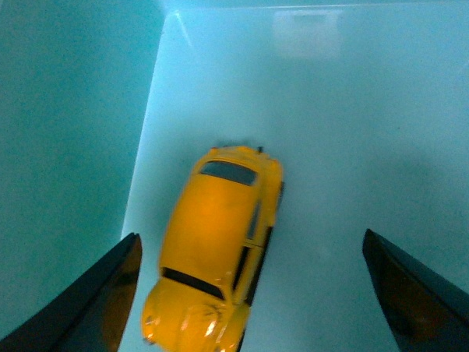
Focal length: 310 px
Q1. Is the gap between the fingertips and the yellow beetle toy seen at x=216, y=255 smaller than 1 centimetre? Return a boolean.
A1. false

